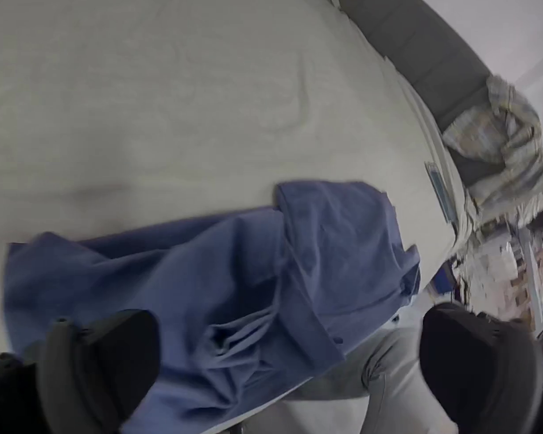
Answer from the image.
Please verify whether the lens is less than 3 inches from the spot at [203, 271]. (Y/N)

N.

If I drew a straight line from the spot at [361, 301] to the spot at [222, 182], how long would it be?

Around 7.7 inches.

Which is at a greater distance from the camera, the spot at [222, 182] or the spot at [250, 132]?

Probably the spot at [250, 132].

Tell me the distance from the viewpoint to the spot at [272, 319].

8.1 inches from the camera.

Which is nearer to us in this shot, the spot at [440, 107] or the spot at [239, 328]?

That would be the spot at [239, 328].

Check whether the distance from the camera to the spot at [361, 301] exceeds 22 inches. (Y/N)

N.

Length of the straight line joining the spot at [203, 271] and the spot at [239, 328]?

~2.1 inches

